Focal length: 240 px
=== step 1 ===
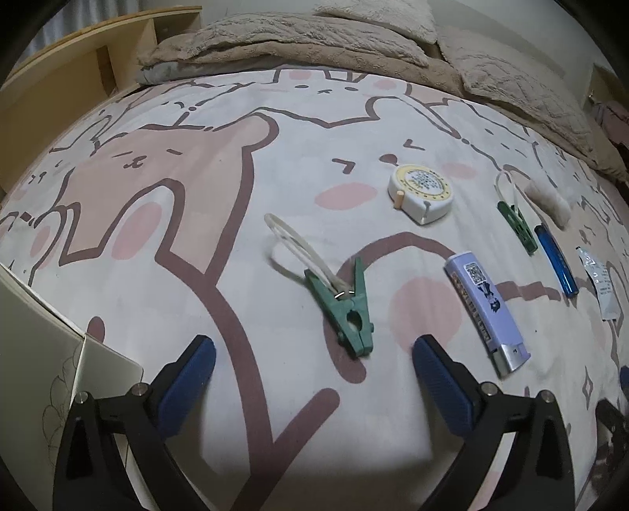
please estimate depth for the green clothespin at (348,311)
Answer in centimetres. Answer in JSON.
{"result_cm": 11.2}
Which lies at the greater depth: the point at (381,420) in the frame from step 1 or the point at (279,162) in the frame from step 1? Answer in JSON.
{"result": "point at (279,162) in the frame from step 1"}
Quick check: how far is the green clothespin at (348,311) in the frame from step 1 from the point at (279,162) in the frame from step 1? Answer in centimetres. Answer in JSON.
{"result_cm": 15.1}
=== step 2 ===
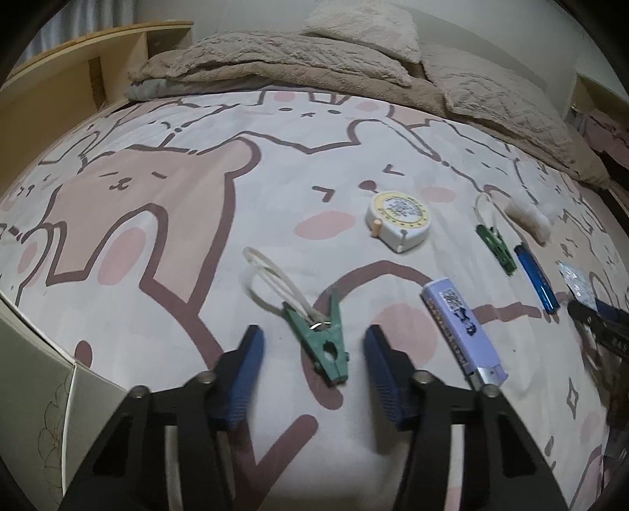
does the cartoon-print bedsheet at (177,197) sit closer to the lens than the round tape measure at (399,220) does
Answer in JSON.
{"result": false}
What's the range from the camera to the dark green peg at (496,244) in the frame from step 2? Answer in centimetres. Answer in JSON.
{"result_cm": 16.7}
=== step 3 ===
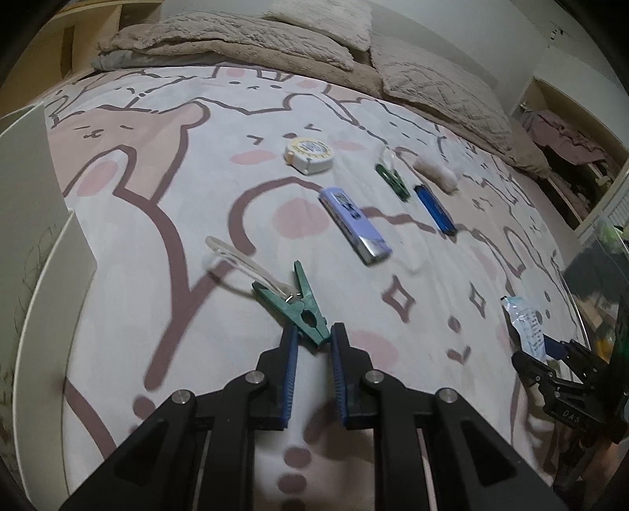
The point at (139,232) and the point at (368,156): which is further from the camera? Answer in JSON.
{"result": "point at (368,156)"}
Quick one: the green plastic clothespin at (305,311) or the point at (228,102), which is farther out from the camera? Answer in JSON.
{"result": "point at (228,102)"}
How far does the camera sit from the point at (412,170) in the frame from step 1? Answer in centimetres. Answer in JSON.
{"result_cm": 16.8}
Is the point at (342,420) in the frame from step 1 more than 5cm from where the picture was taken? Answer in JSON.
{"result": true}
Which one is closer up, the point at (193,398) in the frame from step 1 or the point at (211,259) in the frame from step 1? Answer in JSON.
{"result": "point at (193,398) in the frame from step 1"}
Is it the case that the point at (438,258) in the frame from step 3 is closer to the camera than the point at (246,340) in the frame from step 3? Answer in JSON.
{"result": false}
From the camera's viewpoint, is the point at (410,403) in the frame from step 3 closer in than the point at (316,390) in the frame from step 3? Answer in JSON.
{"result": true}
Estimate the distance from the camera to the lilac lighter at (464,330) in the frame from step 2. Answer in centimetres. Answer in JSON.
{"result_cm": 11.4}
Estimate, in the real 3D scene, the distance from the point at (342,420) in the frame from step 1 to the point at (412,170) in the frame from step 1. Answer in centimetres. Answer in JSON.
{"result_cm": 17.7}
